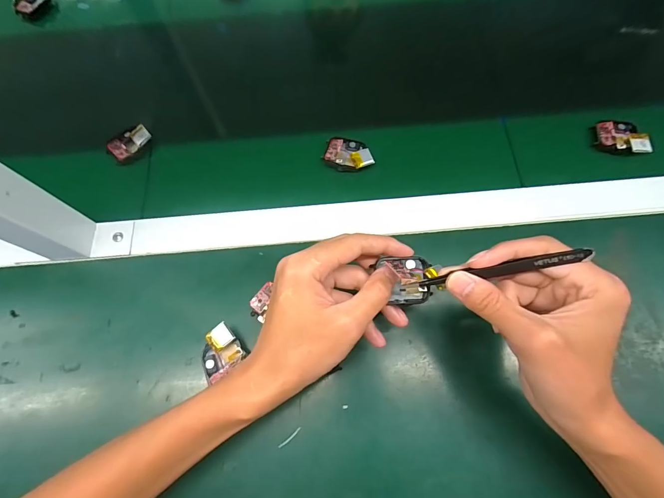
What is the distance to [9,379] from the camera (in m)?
0.320

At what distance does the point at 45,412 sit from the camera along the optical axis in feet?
1.006

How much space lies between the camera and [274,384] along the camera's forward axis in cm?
22.7

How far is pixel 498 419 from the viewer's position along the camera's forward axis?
30.1 centimetres

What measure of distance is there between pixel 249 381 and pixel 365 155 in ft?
0.834

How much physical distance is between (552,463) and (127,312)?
0.395 meters

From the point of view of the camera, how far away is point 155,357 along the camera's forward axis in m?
0.324

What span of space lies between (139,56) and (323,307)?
53.2cm

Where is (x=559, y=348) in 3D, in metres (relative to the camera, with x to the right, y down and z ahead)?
(0.133, 0.058, 0.205)

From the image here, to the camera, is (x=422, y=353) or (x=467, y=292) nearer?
(x=467, y=292)

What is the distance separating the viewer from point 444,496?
28.3cm

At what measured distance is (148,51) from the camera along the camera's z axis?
1.806 feet

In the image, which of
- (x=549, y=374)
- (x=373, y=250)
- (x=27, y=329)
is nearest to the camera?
(x=549, y=374)

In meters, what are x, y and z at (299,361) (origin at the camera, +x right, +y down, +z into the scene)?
(-0.021, 0.073, 0.227)

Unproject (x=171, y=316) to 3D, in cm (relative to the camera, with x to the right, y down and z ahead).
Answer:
(-15.4, 6.5, 33.7)

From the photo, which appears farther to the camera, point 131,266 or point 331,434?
point 131,266

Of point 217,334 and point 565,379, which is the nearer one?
point 565,379

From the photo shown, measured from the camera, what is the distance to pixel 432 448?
0.295 meters

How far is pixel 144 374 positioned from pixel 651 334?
0.465 meters

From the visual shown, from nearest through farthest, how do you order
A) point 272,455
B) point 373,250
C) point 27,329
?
1. point 373,250
2. point 272,455
3. point 27,329

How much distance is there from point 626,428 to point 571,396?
1.84 inches

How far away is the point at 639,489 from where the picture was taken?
21.9cm

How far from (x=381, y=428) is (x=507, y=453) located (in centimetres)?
10.5
